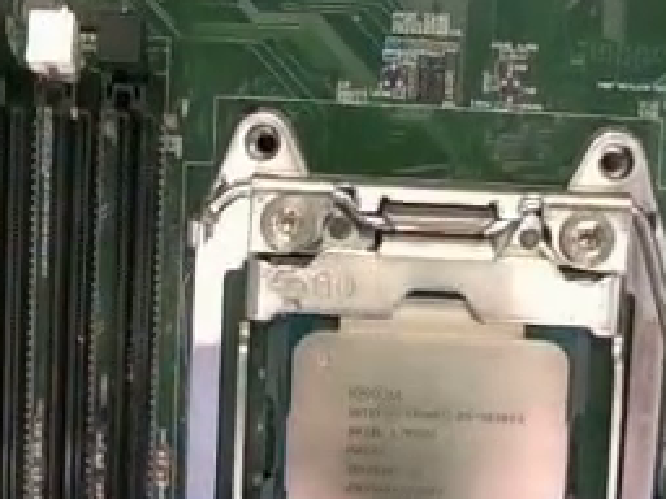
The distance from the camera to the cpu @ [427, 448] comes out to 16.1 cm.
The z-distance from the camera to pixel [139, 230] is 16.5 cm.
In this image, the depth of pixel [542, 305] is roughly 16.0 cm.
